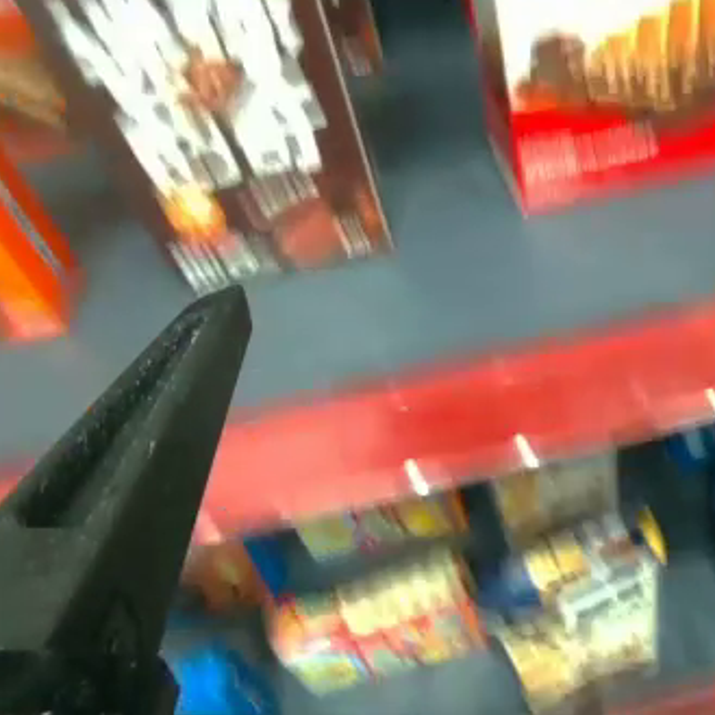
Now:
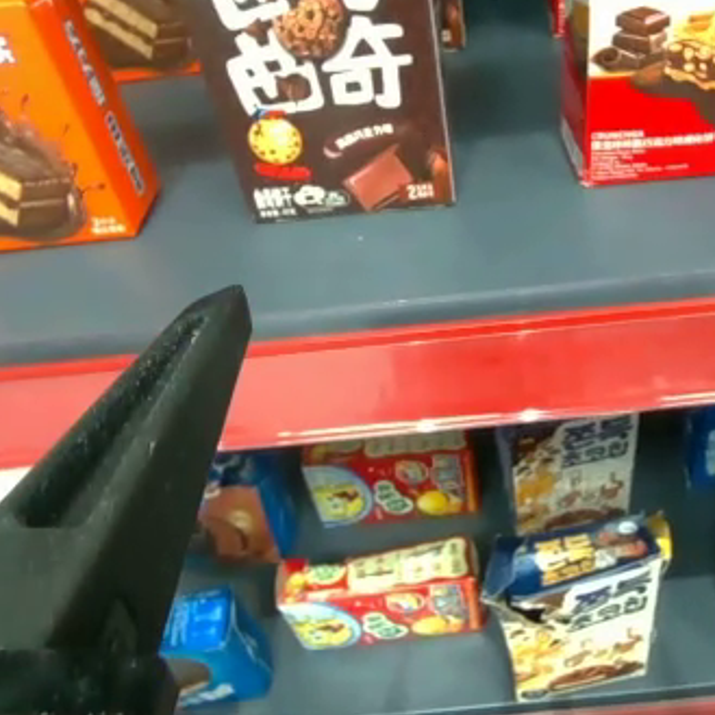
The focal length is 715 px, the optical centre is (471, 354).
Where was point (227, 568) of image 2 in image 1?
[219, 621]
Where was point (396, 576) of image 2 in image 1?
[395, 611]
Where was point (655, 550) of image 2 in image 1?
[649, 555]
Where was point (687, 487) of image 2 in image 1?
[671, 473]
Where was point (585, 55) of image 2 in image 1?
[505, 88]
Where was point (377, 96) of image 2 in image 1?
[295, 160]
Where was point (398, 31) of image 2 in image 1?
[307, 94]
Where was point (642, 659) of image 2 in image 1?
[651, 659]
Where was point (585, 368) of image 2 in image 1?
[549, 413]
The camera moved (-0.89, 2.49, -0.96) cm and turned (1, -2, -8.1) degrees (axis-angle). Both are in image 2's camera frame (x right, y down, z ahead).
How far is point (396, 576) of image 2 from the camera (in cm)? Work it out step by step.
Same point in image 1: (395, 611)
Lens distortion: small
With the camera's turn undone = (395, 611) rotated by (-1, 2, 8.1) degrees = (383, 613)
Parallax in y = 613 - 576 = 37 px
Pixels from centre = 613 - 354 = 259 px
Depth = (focal length × move down - pixels from centre × move ahead) / parallax = (715 × 2.49 - 259 × (-0.96)) / 37 = (1780.35 - (-248.64)) / 37 = 2028.99 / 37 = 54.8 cm
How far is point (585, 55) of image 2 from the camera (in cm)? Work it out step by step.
Same point in image 1: (505, 88)
Lens distortion: small
With the camera's turn undone = (505, 88) rotated by (-1, 2, 8.1) degrees = (566, 110)
Parallax in y = 110 - 55 = 55 px
Pixels from centre = 110 - 354 = -244 px
Depth = (focal length × move down - pixels from centre × move ahead) / parallax = (715 × 2.49 - (-244) × (-0.96)) / 55 = (1780.35 - 234.24) / 55 = 1546.11 / 55 = 28.1 cm
